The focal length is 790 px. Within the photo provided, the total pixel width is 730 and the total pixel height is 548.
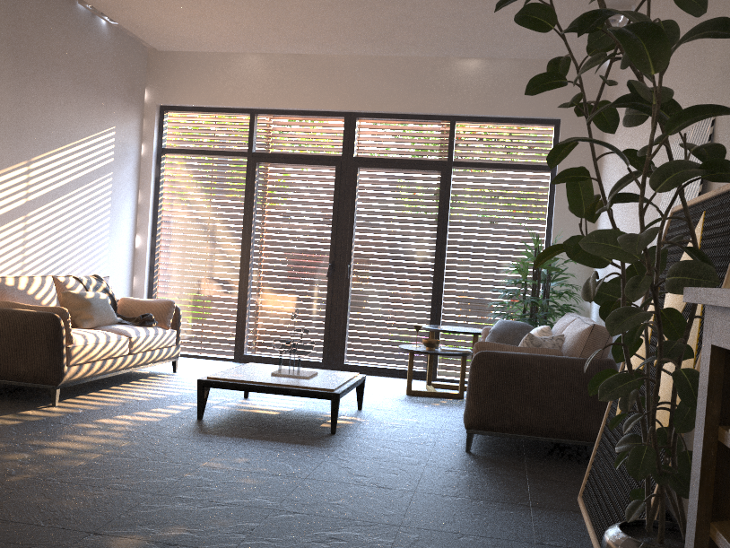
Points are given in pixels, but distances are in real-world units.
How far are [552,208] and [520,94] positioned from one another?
1254 millimetres

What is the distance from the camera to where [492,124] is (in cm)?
872

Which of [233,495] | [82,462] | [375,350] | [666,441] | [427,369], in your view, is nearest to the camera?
[666,441]

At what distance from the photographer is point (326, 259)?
9.02 metres

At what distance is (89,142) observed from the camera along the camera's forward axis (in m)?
8.07

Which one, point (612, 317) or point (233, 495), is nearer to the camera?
point (612, 317)

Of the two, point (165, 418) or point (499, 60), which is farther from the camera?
point (499, 60)

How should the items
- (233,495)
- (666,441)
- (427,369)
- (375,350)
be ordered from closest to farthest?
1. (666,441)
2. (233,495)
3. (427,369)
4. (375,350)

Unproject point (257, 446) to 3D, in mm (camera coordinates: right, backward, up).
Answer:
(-678, -4986, -1089)

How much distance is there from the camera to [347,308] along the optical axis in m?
8.89

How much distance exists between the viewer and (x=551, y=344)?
552cm

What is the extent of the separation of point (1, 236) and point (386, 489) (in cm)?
435

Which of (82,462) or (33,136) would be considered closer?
(82,462)

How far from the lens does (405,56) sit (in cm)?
871

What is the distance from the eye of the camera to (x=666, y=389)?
313cm

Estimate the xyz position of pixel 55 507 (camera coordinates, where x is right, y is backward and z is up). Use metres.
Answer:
(-1.39, -3.51, -1.04)

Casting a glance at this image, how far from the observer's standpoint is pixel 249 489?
402cm

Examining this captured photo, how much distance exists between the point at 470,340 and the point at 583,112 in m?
5.99

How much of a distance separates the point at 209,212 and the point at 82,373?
3.55m

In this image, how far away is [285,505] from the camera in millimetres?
3790

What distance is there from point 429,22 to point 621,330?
5.62 m

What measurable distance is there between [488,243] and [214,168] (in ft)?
10.7

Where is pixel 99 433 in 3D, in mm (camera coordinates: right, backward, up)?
(-1692, -5008, -1016)
